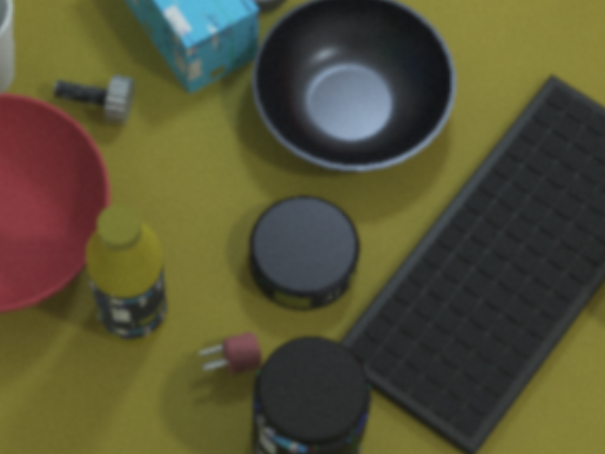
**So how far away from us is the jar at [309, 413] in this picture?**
I'd estimate 1.18 m.

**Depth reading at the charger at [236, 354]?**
1.29 m.

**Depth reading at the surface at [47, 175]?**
1.37 m.

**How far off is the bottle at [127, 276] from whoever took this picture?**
I'd estimate 1.21 m.

